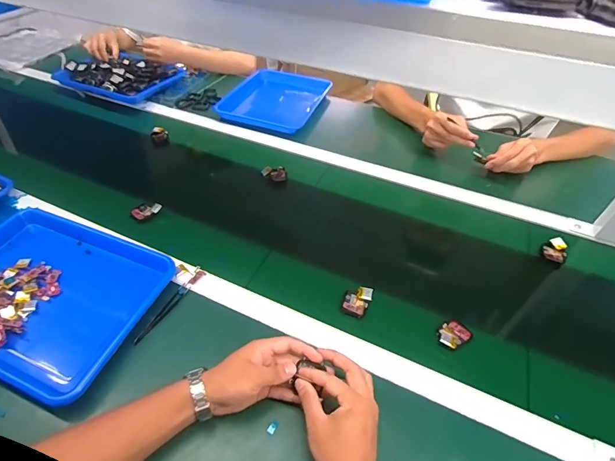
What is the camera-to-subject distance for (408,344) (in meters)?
0.547

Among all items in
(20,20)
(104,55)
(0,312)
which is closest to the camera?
(0,312)

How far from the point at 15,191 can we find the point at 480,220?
35.27 inches

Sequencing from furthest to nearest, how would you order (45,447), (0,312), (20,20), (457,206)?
(20,20)
(457,206)
(0,312)
(45,447)

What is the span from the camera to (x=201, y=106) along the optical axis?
979mm

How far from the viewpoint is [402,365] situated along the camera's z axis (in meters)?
0.524

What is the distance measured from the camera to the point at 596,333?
1.153m

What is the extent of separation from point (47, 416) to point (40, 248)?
29.9 centimetres

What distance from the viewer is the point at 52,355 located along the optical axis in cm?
46.6

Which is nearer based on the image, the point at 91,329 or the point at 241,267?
the point at 91,329

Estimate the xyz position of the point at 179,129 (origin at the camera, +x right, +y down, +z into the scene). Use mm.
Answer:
(-475, -373, 1327)

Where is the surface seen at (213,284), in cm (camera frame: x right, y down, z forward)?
(-15.2, 8.7, 58.2)

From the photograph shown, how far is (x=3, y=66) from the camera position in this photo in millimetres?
1064

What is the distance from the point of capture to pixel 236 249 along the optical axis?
0.641 meters

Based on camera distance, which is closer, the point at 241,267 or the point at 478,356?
the point at 478,356

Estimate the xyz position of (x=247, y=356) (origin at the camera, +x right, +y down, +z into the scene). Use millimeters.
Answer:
(-71, 148, 431)

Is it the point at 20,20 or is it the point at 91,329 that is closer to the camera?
the point at 91,329

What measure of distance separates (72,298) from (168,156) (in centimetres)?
144.9

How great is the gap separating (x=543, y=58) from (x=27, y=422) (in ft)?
2.022

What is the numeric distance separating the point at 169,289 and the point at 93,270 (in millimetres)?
138

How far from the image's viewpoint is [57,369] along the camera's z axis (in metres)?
0.452

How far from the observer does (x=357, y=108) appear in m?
1.069

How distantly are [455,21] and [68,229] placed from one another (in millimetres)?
653
